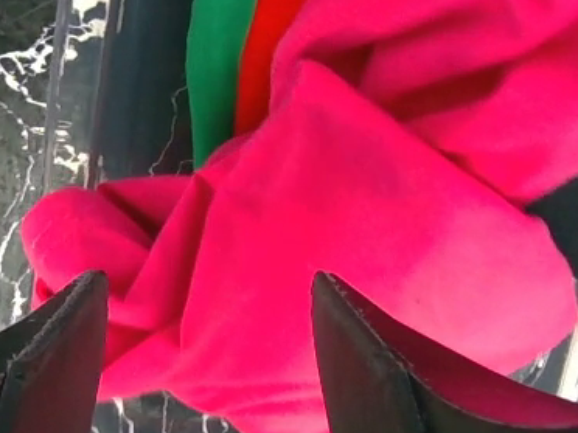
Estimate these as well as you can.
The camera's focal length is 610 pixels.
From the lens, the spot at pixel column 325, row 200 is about 16 cm away.
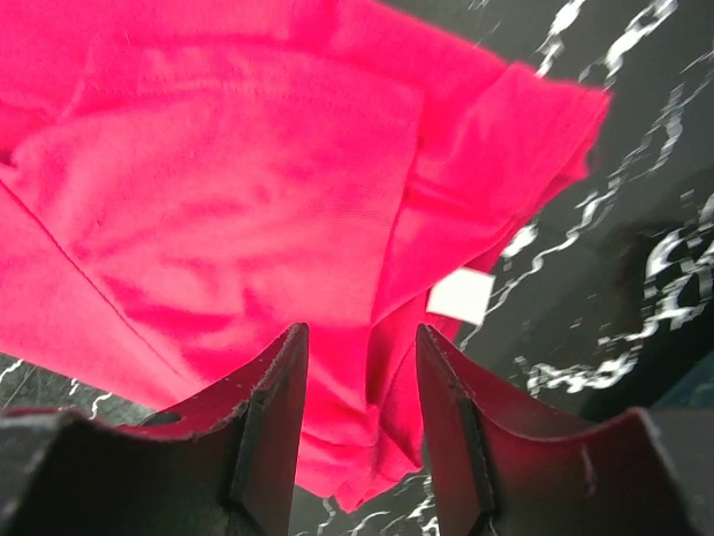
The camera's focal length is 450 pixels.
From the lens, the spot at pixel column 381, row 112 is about 21 cm away.
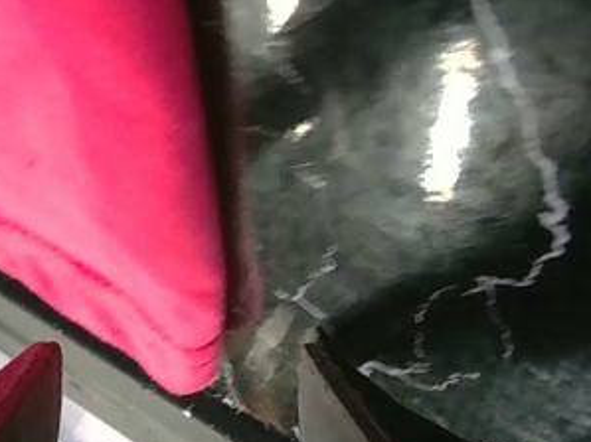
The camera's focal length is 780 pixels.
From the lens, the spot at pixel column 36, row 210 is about 15 cm away.
